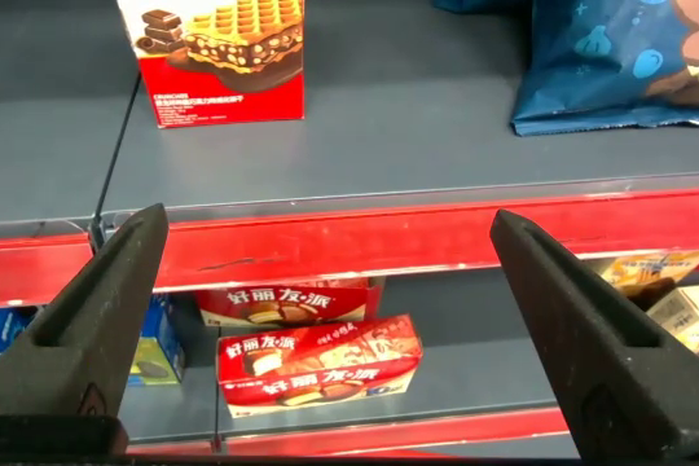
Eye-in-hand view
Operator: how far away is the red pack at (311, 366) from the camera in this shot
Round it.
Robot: 0.49 m
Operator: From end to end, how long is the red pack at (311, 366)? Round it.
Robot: 0.24 m
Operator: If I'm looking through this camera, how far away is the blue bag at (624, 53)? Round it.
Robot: 0.24 m
